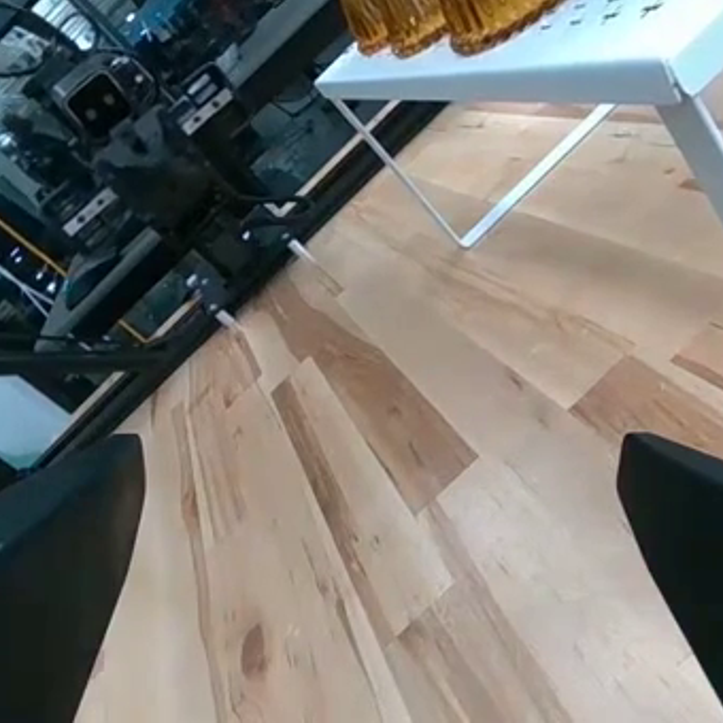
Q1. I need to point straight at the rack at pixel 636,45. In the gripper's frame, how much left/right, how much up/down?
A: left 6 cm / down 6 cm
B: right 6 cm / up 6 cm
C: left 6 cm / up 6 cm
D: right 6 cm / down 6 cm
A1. B

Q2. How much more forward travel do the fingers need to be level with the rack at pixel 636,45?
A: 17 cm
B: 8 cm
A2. B

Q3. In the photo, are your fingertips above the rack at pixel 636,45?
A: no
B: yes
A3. A

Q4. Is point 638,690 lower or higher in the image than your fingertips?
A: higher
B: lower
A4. B

